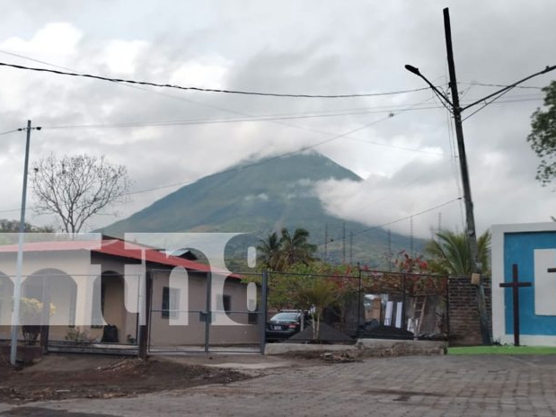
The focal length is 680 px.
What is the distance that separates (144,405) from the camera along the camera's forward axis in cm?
983

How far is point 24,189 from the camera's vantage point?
1800cm

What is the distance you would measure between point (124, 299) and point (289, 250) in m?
35.4

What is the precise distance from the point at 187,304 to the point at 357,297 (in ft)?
25.5

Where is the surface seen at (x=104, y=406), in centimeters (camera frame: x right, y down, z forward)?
(-247, 282, 978)

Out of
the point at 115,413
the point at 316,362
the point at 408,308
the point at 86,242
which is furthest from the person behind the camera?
the point at 86,242

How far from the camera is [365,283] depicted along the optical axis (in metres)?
22.2

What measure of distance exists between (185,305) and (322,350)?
398 inches

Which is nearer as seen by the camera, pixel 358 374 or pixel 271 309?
pixel 358 374

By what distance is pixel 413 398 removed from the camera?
10.3 m

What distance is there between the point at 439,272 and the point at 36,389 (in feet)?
45.4

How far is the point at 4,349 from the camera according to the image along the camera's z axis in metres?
17.9

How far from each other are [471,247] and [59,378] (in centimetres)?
1120

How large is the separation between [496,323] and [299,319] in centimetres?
787

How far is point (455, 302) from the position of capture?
66.4 feet

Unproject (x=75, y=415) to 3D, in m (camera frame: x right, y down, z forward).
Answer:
(-2.64, 2.69, 8.94)

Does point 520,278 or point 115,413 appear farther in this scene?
point 520,278

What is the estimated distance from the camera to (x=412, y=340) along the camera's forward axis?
19386mm

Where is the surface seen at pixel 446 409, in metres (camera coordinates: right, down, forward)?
(2.26, 2.69, 9.14)

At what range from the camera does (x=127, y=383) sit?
43.8 ft

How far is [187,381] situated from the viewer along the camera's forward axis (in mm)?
13189

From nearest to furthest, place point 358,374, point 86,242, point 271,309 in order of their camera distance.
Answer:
point 358,374, point 86,242, point 271,309

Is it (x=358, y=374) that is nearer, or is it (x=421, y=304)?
(x=358, y=374)
